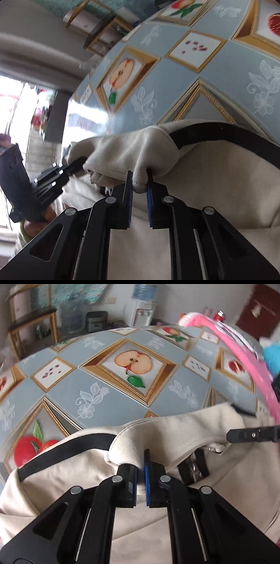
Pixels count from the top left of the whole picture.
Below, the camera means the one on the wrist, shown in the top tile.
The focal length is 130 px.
[request] What's the camera depth reading for point (159, 186), in cm? Reply in plain English.
[reply] Somewhere near 9.4 cm.
[request] what is distance between point (173, 100) and point (76, 125)
[cm] Reply in plain English.
[reply] Estimated: 28.1 cm.
[request] Could you check which is nearer to the camera, point (76, 125) or point (173, 100)? Reply in plain English.
[reply] I'd say point (173, 100).
